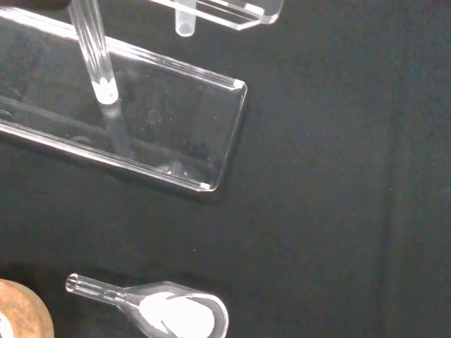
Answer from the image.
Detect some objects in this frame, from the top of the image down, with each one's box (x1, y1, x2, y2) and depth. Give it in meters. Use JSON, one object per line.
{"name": "clear plastic tray", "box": [0, 8, 247, 192], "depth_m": 0.327}
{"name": "glass weighing funnel", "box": [66, 274, 228, 338], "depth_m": 0.275}

